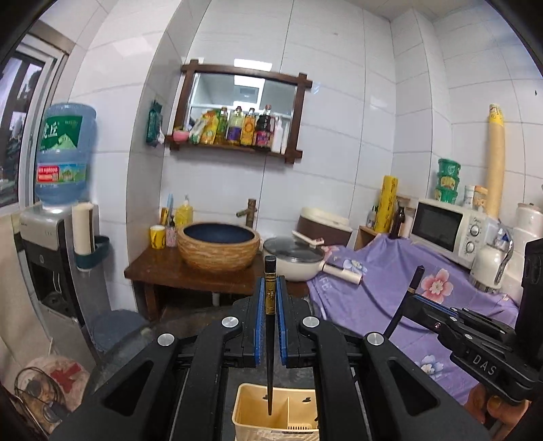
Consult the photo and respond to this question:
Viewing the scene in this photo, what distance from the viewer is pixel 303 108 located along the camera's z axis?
3.590 feet

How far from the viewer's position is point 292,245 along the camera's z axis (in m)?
0.969

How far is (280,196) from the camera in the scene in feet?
3.975

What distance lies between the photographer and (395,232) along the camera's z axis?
1020 mm

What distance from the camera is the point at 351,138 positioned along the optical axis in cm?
118.5

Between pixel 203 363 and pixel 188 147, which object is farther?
pixel 188 147

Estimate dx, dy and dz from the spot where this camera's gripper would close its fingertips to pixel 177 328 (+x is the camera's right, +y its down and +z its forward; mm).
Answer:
(-263, 245, 363)

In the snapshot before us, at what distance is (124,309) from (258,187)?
1.000 m

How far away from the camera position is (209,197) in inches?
45.05

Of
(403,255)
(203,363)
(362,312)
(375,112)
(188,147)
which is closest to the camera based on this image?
(203,363)

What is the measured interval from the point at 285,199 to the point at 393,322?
43.21 inches

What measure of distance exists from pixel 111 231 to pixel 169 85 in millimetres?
793

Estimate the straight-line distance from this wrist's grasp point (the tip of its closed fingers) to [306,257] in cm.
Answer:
74.5

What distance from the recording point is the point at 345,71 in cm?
105.3

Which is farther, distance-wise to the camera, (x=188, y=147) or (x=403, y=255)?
(x=188, y=147)

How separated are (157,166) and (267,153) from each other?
606mm

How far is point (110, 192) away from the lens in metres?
0.673

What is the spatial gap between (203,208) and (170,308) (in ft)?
1.919

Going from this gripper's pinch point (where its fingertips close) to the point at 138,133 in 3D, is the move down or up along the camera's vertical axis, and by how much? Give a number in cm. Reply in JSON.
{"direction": "up", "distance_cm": 43.4}

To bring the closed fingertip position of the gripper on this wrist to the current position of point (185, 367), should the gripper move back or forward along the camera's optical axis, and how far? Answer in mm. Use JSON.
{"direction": "back", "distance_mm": 69}

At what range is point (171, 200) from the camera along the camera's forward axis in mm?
1095

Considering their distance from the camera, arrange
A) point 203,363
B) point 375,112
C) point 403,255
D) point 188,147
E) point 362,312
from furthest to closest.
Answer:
point 375,112 → point 188,147 → point 403,255 → point 362,312 → point 203,363

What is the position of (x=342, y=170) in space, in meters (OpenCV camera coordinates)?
(0.454, -0.367, 1.233)

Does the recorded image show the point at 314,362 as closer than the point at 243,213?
Yes

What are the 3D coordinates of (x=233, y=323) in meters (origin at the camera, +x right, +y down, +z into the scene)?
(-0.015, 0.039, 0.078)

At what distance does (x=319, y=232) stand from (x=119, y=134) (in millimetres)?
1035

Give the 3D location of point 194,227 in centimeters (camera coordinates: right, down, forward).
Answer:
(-38.3, -0.3, 99.8)
